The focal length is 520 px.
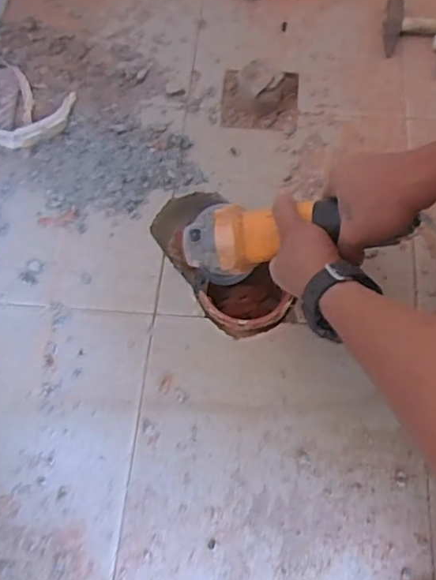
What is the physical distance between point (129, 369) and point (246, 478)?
0.17 m

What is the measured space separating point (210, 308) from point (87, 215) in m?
0.20

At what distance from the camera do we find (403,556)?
492mm

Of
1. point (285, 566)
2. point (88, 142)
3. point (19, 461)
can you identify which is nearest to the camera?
point (285, 566)

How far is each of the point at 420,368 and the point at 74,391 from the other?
39.4 centimetres

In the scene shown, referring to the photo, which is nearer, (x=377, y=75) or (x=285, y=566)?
(x=285, y=566)

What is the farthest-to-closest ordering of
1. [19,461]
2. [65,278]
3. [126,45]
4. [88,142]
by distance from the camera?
[126,45]
[88,142]
[65,278]
[19,461]

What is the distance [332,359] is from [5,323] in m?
0.37

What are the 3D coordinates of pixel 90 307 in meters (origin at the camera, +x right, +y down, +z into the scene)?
(-0.146, 0.019, 0.615)

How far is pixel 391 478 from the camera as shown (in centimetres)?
51.5

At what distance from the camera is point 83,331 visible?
1.981 feet

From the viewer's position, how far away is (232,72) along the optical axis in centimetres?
74.4

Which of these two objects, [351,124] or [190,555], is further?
[351,124]

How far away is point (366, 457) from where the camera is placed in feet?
1.71

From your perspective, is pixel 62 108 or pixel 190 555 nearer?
pixel 190 555

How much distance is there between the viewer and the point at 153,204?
0.66 m

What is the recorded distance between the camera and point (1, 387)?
582mm

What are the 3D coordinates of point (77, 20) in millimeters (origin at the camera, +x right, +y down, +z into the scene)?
(-216, -421, 816)

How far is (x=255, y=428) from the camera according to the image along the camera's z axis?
54.6 centimetres

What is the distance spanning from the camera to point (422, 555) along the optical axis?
0.49m

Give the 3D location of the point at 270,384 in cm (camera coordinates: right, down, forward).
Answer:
(5.8, 10.2, 55.9)

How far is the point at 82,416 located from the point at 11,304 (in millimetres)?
161

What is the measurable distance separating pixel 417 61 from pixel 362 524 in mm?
623
